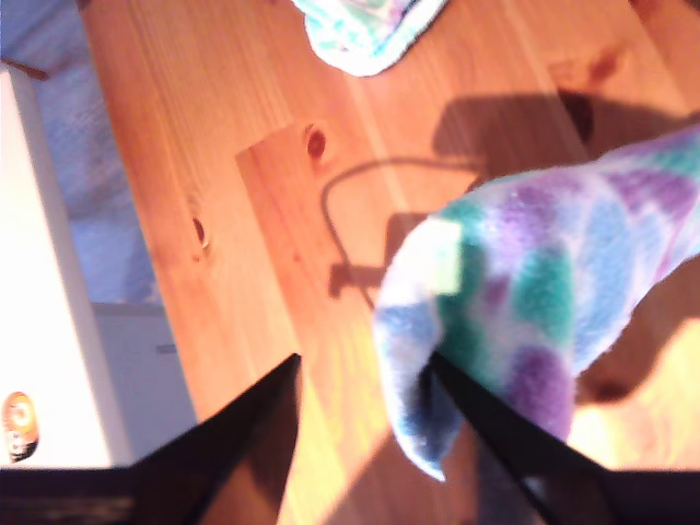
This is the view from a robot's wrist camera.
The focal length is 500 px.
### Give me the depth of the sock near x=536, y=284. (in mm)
I'd say 120 mm.

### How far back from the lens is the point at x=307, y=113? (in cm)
I'd say 30.7 cm.

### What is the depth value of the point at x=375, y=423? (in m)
The depth is 0.283 m.

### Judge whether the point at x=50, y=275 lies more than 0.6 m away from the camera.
no

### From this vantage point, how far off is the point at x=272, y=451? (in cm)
About 10.2 cm.

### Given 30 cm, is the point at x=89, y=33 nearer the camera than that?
no

